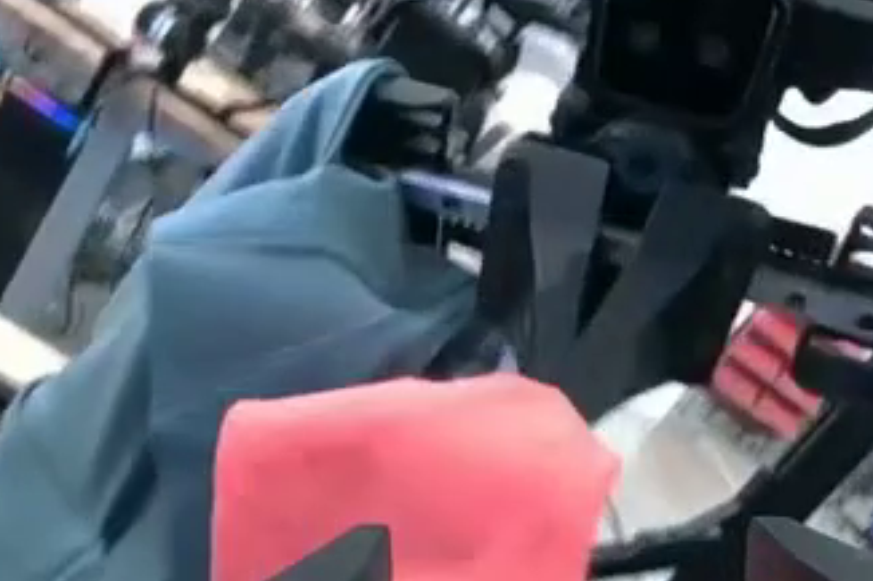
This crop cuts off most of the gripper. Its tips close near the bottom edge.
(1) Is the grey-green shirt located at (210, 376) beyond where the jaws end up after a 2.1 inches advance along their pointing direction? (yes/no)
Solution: yes
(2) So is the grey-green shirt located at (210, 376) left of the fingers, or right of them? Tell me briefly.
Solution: Left.
